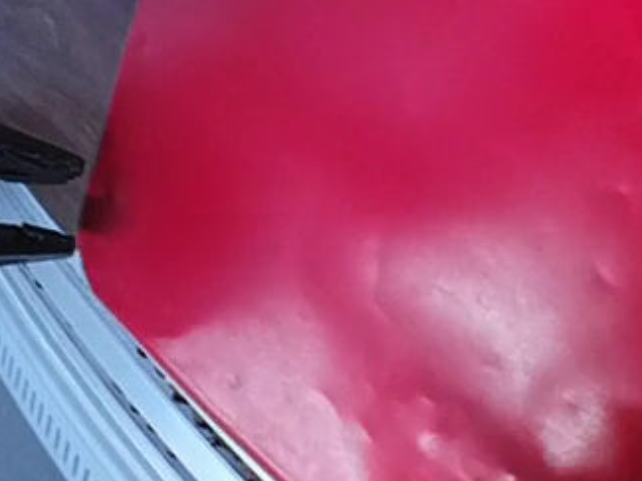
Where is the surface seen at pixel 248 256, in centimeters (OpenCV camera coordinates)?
(-1.7, 0.4, 16.0)

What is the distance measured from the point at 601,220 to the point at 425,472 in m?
0.062

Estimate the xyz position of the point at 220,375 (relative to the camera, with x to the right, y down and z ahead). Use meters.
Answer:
(-0.025, 0.034, 0.168)

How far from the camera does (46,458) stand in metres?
0.367

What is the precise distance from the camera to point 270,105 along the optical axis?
0.154 metres

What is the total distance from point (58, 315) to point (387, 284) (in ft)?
0.908

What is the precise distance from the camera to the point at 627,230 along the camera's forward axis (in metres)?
0.103

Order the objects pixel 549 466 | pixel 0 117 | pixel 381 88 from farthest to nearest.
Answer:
pixel 0 117, pixel 381 88, pixel 549 466

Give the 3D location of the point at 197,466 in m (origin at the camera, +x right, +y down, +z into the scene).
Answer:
(-0.054, 0.098, 0.279)

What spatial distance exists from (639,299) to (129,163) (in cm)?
14.4

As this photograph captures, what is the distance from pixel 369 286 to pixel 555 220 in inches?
1.66

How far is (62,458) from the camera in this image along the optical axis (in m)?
0.353

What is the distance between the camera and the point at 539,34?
0.112m

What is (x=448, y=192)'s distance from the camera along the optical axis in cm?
12.5

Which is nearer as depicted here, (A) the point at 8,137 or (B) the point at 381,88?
(B) the point at 381,88

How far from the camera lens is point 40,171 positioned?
0.188 metres

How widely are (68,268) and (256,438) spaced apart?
0.222 metres

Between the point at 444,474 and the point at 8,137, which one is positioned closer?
the point at 444,474

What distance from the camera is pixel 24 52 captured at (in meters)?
0.375

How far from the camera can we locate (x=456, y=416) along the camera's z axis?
12.6 centimetres

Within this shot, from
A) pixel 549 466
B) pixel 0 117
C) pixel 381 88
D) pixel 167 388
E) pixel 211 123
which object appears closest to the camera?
pixel 549 466

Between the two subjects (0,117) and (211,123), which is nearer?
(211,123)

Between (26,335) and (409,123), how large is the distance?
0.320 m
